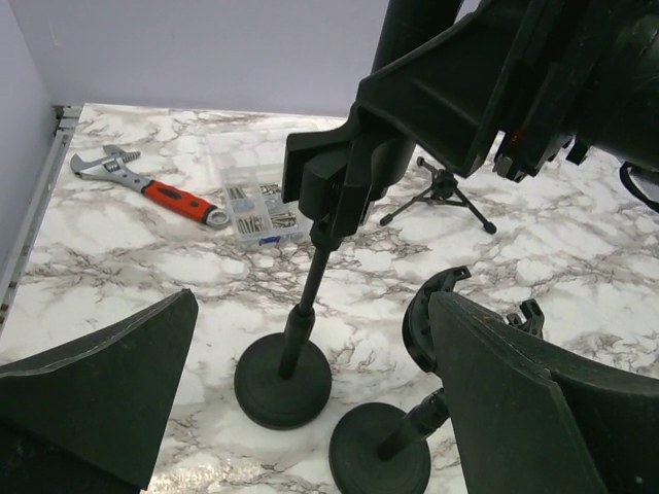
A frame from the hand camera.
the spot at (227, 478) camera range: 39.3 cm.
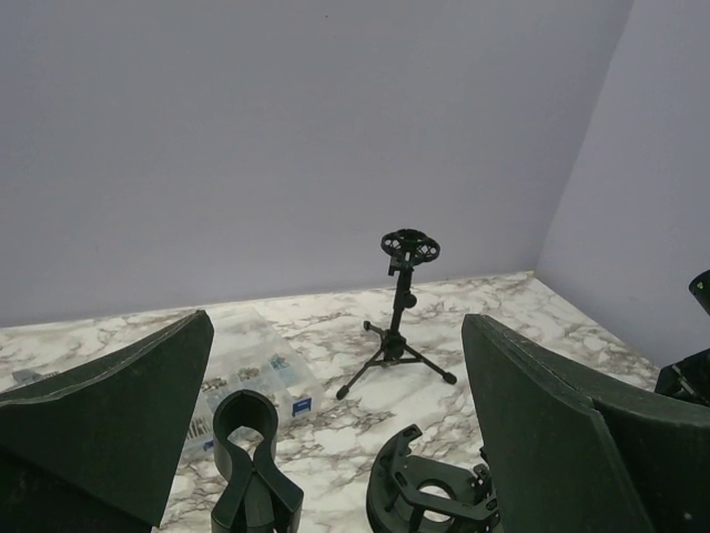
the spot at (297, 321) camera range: 79.9 cm.
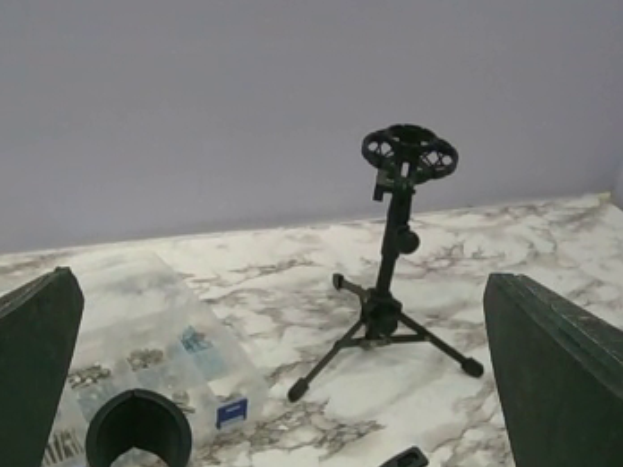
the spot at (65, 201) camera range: 77.7 cm.
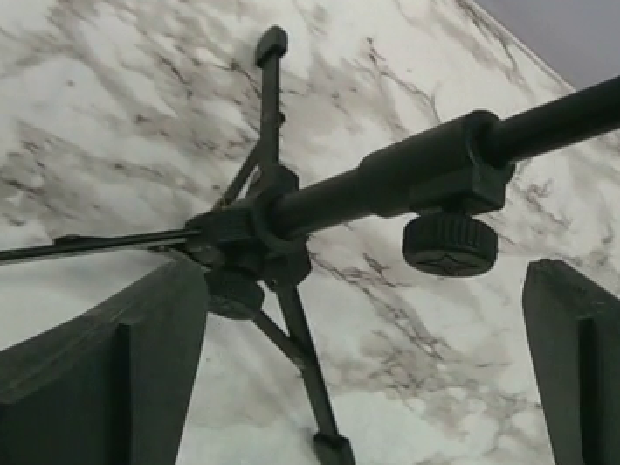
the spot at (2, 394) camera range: 8.5 cm.
